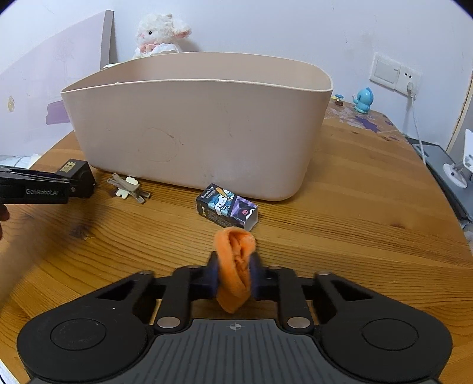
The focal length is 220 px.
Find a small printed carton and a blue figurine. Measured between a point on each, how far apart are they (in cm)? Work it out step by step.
Small printed carton: at (226, 207), depth ≈ 18.3 cm
Blue figurine: at (364, 100), depth ≈ 44.9 cm
Difference across the image ≈ 43.2 cm
Depth difference = 44.9 − 18.3 = 26.6 cm
Straight-line distance = √(difference across the image² + depth difference²) = √(43.2² + 26.6²) = 50.7 cm
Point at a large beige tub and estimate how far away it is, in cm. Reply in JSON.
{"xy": [201, 124], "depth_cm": 15.7}
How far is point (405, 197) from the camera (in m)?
0.241
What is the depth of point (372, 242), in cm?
18.8
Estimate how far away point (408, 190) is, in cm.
25.2
